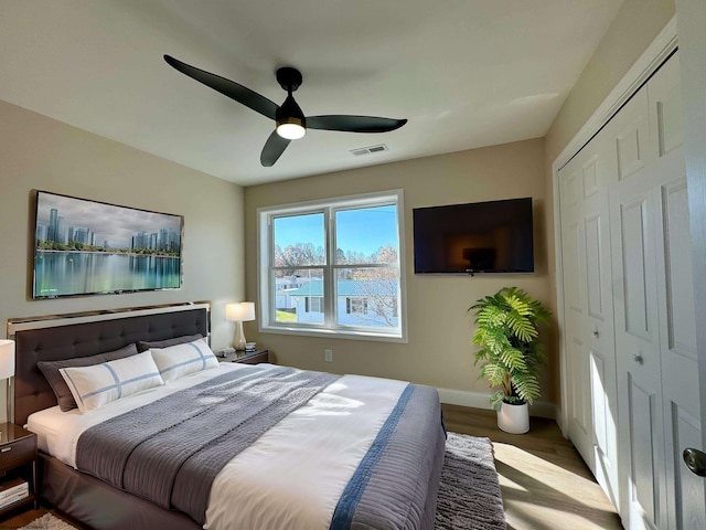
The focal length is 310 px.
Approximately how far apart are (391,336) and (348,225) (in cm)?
146

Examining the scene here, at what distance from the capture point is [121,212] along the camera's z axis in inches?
112

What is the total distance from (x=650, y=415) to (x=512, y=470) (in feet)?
3.75

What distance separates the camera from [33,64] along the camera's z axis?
182cm

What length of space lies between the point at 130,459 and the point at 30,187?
7.04 ft

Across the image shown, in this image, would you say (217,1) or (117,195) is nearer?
(217,1)

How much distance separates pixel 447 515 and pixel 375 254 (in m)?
2.54

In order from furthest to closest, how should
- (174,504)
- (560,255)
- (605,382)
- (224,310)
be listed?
1. (224,310)
2. (560,255)
3. (605,382)
4. (174,504)

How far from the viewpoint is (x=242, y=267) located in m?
4.31

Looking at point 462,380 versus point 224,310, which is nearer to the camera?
point 462,380

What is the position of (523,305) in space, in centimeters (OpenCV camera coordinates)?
(148, 35, 268)

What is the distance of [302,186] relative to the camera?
405 centimetres

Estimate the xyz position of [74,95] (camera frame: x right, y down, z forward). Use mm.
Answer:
(-1918, -1166, 2125)

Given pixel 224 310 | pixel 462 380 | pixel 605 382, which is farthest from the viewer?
pixel 224 310

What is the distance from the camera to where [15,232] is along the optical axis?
2234 mm

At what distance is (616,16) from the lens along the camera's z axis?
5.13ft

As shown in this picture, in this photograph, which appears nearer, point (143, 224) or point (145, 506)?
point (145, 506)

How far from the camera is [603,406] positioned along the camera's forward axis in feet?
6.19

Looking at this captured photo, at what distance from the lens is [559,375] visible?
2.76m

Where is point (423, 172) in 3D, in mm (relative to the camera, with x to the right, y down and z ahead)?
(780, -1026, 3438)

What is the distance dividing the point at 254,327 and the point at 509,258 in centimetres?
329

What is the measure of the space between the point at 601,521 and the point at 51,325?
3.89 m

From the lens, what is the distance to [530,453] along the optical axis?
2.40 meters
